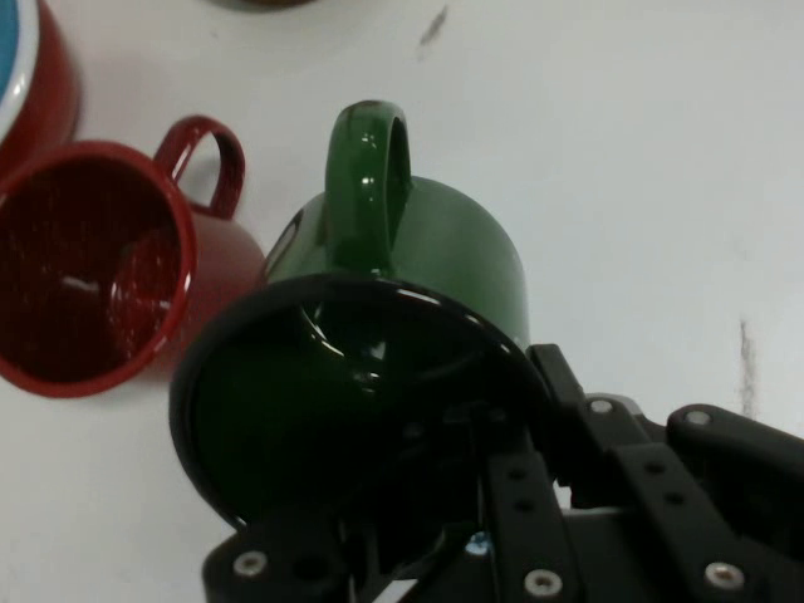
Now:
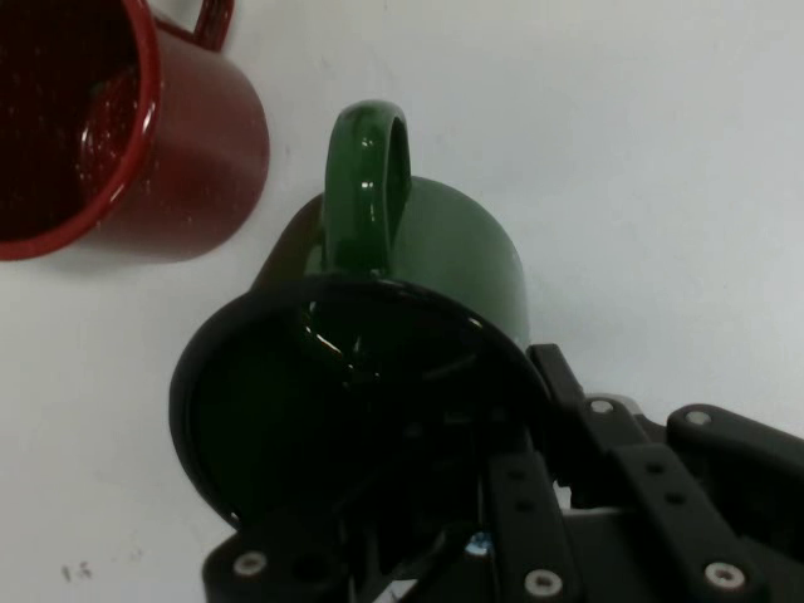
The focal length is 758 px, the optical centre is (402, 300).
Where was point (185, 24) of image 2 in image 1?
[201, 199]
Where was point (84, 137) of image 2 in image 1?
[114, 289]
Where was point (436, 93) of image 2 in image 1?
hidden
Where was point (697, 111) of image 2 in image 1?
[613, 258]
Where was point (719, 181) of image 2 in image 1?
[634, 312]
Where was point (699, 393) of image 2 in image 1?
hidden
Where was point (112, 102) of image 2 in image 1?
[138, 258]
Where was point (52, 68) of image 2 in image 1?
[92, 235]
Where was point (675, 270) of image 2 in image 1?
[606, 384]
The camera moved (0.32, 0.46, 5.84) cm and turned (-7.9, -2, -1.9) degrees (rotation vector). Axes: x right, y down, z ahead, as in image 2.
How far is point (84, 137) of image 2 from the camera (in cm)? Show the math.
Same point in image 1: (114, 289)
Lens distortion: small
Corrected for the turn = (114, 289) rotated by (7.9, 2, 1.9) degrees = (143, 175)
Disparity in x = 143 - 84 = 59 px
Pixels from centre = 143 - 402 = -259 px
Depth = (focal length * move right - pixels from centre * move ahead) / disparity = (758 * 0.32 - (-259) * 5.84) / 59 = (242.56 - (-1512.56)) / 59 = 1755.12 / 59 = 29.7 cm
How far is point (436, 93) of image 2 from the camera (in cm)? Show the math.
Same point in image 1: hidden, so can't triangulate
Estimated depth: about 27.8 cm
